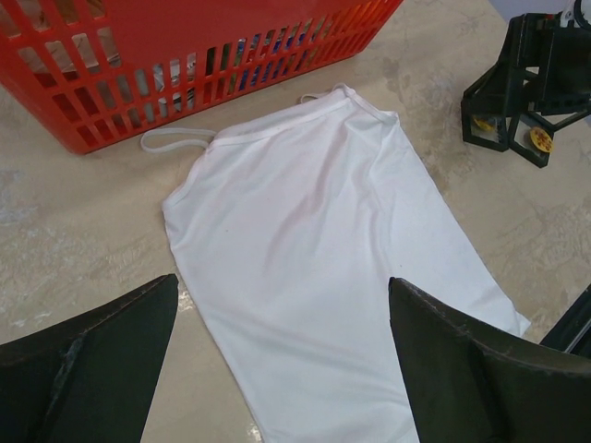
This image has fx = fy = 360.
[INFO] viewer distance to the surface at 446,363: 3.5 inches
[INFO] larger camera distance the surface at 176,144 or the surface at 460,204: the surface at 460,204
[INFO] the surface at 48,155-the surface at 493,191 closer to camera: the surface at 48,155
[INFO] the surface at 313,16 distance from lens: 13.1 inches
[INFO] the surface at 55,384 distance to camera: 2.9 inches
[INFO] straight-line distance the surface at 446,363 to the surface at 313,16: 13.3 inches
